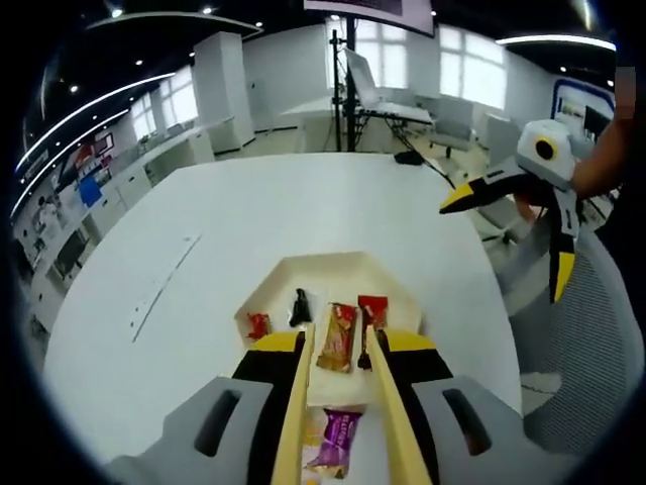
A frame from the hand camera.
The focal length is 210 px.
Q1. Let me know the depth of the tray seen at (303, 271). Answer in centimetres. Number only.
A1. 30.0

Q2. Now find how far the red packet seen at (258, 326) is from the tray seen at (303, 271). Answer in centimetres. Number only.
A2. 10.4

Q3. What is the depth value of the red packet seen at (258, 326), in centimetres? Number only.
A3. 22.5

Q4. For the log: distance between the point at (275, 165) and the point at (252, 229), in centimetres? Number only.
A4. 34.5

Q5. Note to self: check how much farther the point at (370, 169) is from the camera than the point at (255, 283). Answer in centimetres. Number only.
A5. 28.3

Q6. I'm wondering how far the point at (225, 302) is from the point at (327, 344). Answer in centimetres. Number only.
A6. 16.9

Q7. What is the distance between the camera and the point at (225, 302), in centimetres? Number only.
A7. 27.5

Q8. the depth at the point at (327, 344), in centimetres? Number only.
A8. 21.3

